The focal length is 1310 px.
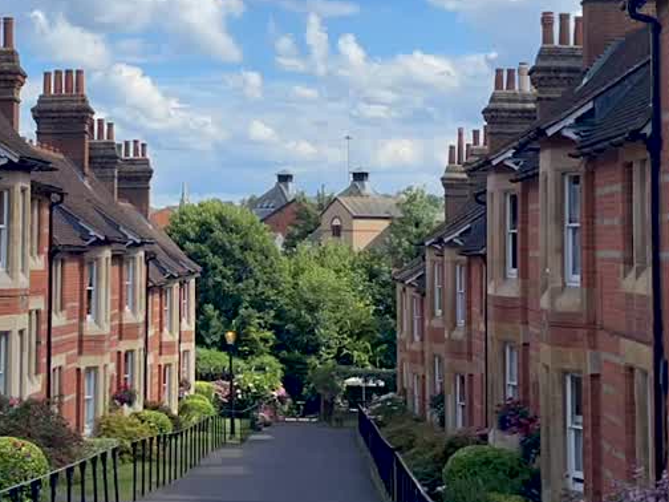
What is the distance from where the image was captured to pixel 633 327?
59.3 ft

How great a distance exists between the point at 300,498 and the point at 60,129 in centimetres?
2169

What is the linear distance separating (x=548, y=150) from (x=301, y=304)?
148 ft

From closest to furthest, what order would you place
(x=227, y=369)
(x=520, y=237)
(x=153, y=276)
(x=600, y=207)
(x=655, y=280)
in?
1. (x=655, y=280)
2. (x=600, y=207)
3. (x=520, y=237)
4. (x=153, y=276)
5. (x=227, y=369)

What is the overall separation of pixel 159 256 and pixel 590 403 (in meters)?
31.6

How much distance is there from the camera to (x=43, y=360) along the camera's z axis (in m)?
31.3

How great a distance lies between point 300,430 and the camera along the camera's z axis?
54.2m

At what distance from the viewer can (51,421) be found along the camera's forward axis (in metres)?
24.6

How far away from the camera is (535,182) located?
24.4 m

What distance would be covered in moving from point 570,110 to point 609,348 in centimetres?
391

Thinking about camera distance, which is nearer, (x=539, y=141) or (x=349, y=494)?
(x=539, y=141)

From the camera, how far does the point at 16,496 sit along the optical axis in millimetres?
14213

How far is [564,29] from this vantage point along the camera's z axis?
28.6 m

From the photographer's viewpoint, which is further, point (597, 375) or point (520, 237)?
point (520, 237)

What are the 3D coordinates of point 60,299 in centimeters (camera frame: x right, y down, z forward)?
(-718, 129, 3390)

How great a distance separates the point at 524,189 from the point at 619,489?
1143cm

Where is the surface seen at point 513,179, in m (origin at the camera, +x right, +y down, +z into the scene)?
(3.42, -1.39, 25.90)

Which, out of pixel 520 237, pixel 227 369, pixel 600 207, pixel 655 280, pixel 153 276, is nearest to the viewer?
pixel 655 280

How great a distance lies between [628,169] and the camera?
18.6m

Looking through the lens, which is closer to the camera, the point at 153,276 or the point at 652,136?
the point at 652,136

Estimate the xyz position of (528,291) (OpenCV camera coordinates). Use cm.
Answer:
(359, 74, 2516)

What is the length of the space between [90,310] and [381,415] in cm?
1544

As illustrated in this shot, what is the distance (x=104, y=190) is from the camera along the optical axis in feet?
154
